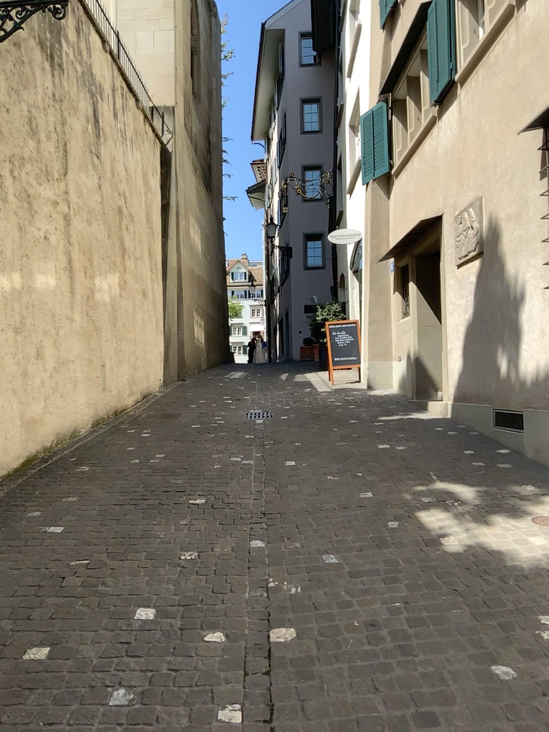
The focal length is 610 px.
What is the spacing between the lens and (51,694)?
229cm

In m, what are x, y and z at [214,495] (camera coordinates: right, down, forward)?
(-0.46, 0.99, 4.63)

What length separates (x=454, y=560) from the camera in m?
3.37

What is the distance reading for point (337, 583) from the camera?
3.16m

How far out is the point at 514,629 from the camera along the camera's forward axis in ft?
8.76

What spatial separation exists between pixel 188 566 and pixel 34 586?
2.63ft

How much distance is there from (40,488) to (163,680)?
279cm

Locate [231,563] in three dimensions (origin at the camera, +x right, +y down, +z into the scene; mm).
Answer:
(-248, 1123, 3436)

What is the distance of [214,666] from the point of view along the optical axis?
8.17 ft

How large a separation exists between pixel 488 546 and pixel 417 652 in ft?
4.05

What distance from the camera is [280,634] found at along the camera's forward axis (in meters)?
2.70

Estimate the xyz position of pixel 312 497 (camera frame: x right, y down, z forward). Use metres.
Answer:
(0.27, 0.99, 4.53)

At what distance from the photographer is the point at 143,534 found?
3840mm

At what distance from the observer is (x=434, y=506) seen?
4250 millimetres

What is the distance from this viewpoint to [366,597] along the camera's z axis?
3.00 metres
